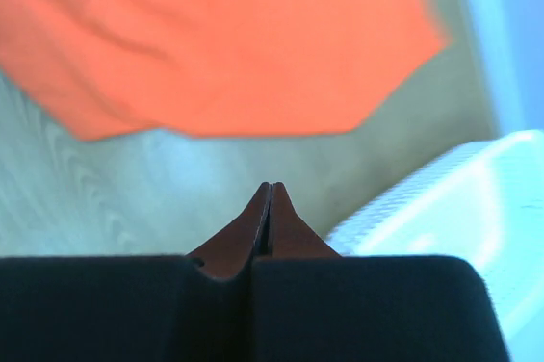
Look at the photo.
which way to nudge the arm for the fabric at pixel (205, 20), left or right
left
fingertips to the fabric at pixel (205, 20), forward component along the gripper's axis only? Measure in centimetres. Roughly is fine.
around 24 centimetres
